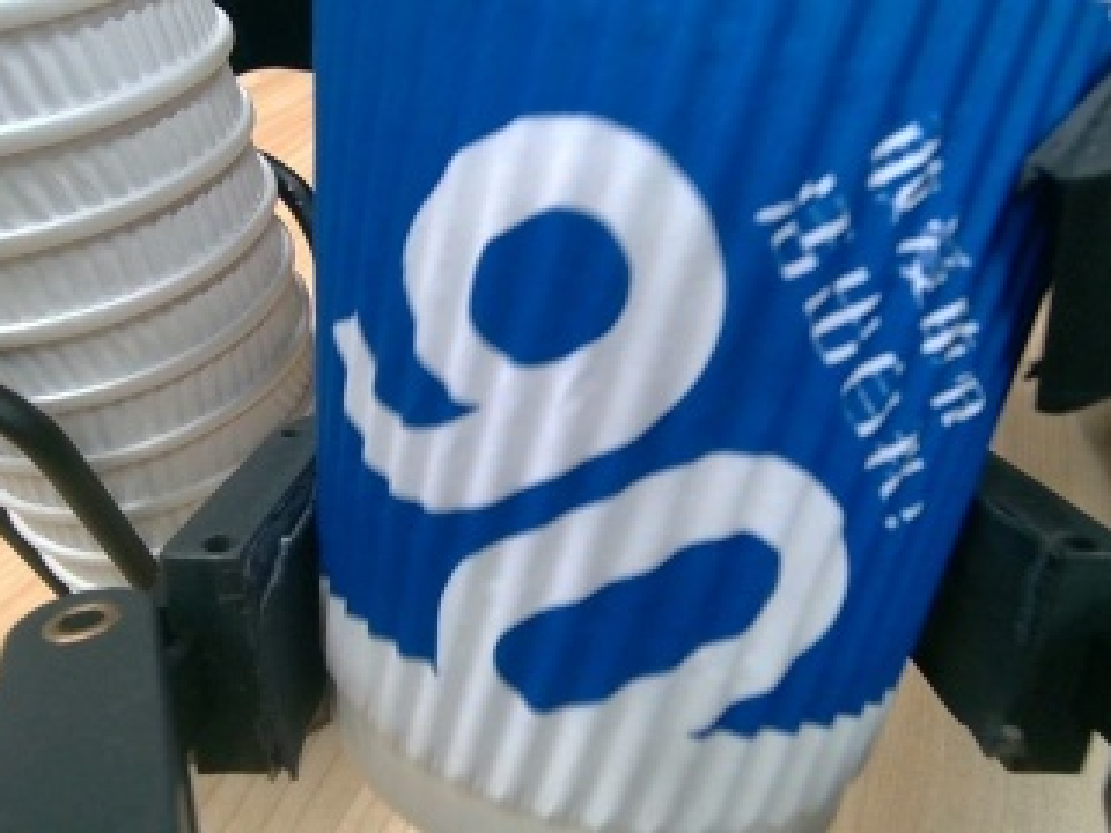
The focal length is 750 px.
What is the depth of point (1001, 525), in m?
0.07
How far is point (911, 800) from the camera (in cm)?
18.1
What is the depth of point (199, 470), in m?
0.15
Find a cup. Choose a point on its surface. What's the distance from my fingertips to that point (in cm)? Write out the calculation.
Where the fingertips would meet: at (600, 459), depth ≈ 11.2 cm
Cup: at (682, 227), depth ≈ 4.7 cm
Forward = object depth - fingertip depth = 4.7 - 11.2 = -6.5 cm
Right of the fingertips ≈ -0.1 cm
Down from the fingertips ≈ -1.8 cm
Total distance = √(forward² + right² + down²) = √((-6.5)² + (-0.1)² + (-1.8)²) = 6.7 cm
